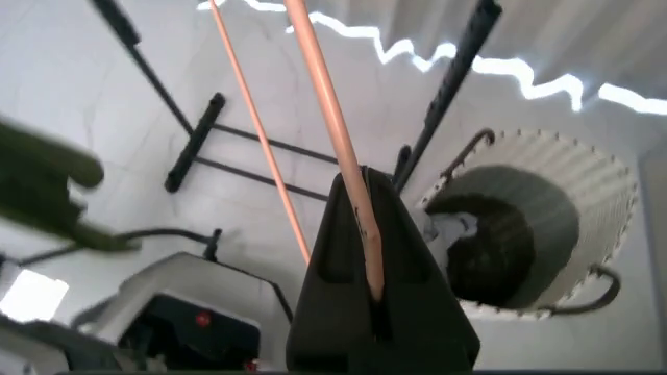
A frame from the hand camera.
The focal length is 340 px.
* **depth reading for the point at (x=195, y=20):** 140.0 cm
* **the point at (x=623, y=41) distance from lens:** 104.0 cm
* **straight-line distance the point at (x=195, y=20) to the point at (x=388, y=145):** 97.2 cm
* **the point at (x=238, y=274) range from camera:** 78.0 cm
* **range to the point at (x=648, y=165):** 112.3 cm
